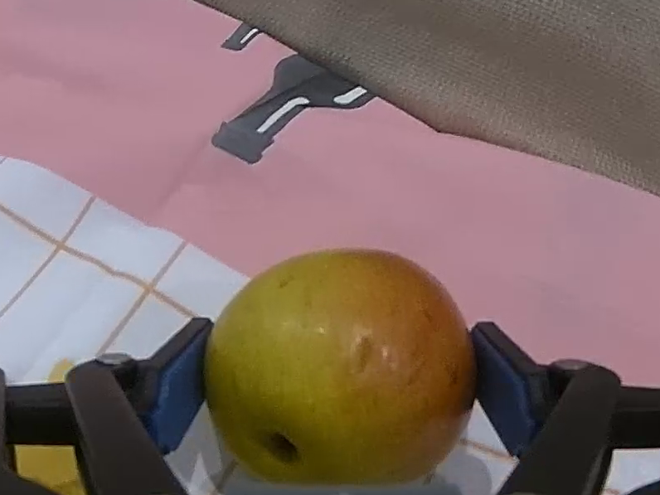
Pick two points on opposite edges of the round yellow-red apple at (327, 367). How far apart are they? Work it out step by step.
Actual span ≈ 5.4 cm
Edge pixels: (204, 367), (475, 367)
Span in pixels = 475 - 204 = 271 px
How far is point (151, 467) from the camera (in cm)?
6.5
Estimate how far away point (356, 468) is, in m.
0.105
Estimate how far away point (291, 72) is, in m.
0.279
